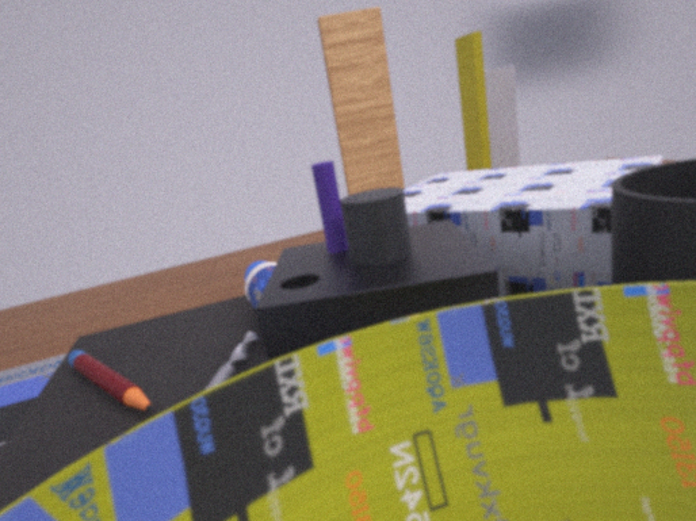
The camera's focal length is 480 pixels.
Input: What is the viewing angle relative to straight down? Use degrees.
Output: 73 degrees
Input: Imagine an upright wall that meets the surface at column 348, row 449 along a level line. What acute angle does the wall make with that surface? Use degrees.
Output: 27 degrees
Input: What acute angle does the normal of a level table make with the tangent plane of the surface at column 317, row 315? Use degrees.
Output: 0 degrees
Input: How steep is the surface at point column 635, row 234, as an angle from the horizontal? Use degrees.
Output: 90 degrees
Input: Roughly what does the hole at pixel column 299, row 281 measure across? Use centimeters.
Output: 2.2 cm
